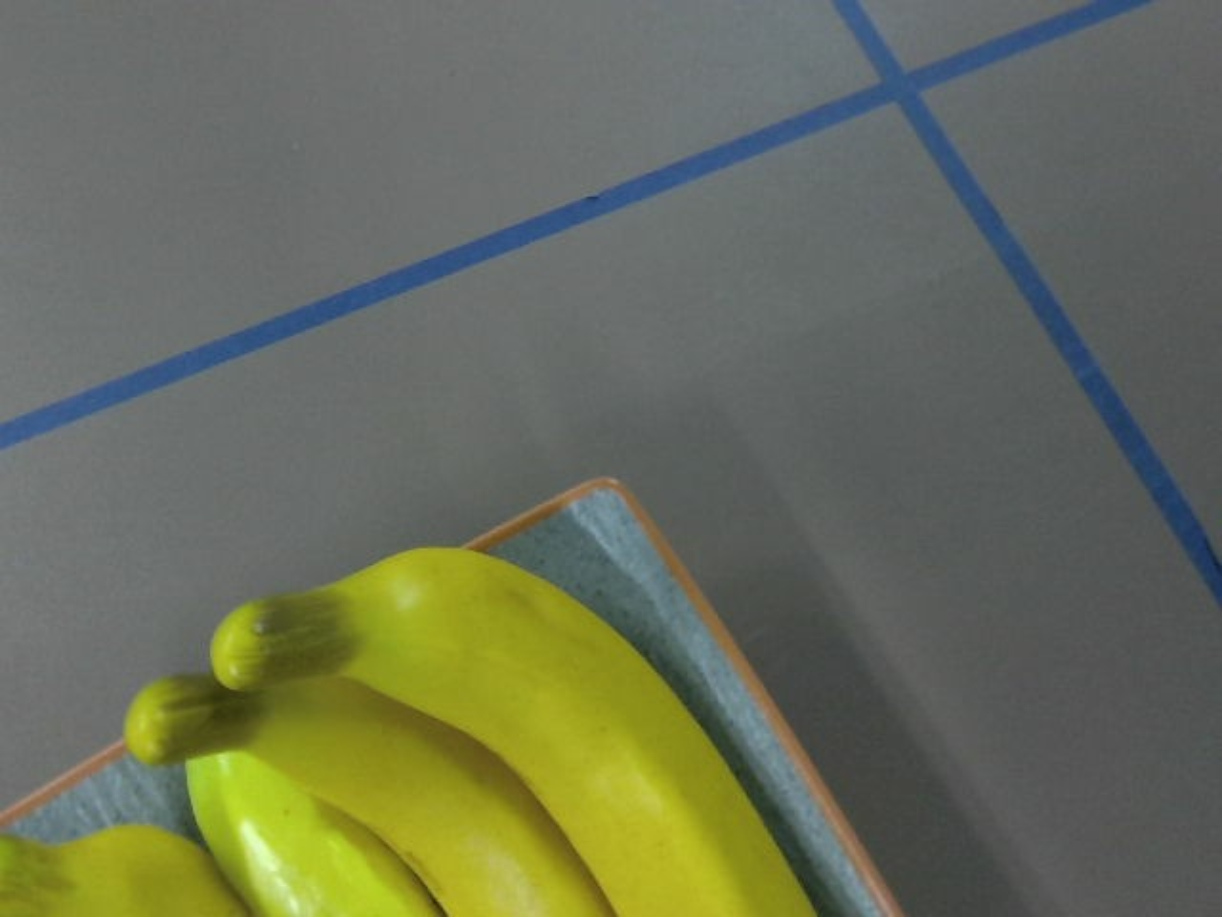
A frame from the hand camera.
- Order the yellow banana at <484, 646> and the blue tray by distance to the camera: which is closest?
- The yellow banana
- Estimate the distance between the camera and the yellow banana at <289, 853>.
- 216 millimeters
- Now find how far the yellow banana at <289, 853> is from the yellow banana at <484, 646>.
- 73 millimeters
